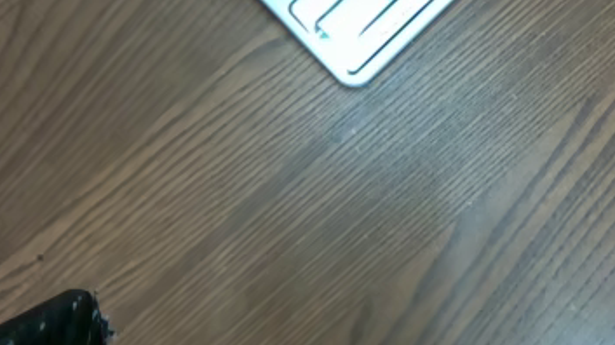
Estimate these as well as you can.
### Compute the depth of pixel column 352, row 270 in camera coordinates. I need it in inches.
approximately 13.2 inches

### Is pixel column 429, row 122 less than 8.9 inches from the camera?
nope

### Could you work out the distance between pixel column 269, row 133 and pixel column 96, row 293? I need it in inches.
approximately 5.4 inches

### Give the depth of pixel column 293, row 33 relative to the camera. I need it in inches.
approximately 12.8 inches

